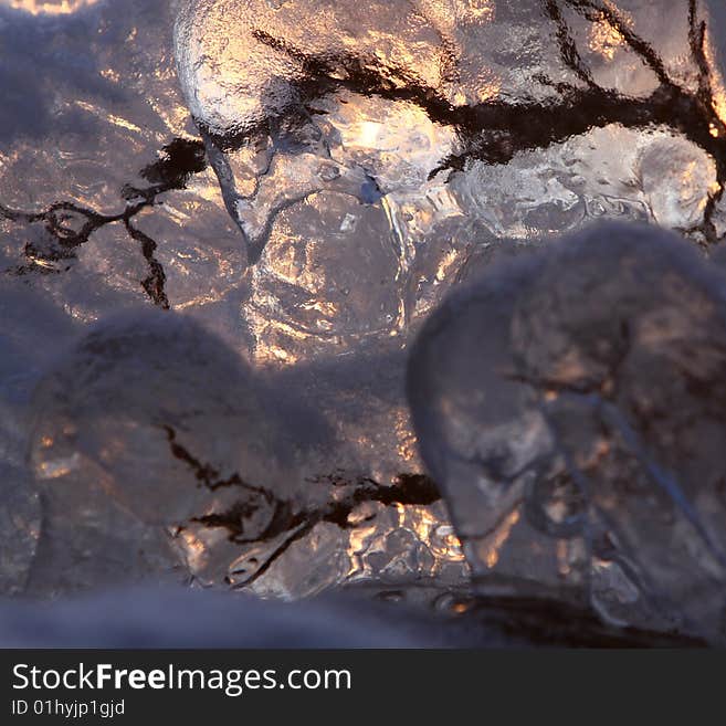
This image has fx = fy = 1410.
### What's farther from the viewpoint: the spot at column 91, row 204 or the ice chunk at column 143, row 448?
My answer is the spot at column 91, row 204.

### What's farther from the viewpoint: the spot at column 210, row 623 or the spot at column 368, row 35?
My answer is the spot at column 368, row 35.

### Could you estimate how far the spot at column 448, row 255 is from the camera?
It's 386 millimeters away.

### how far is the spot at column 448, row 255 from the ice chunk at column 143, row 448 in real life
104 millimeters or so.

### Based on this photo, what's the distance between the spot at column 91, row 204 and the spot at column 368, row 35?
95 millimeters or so.

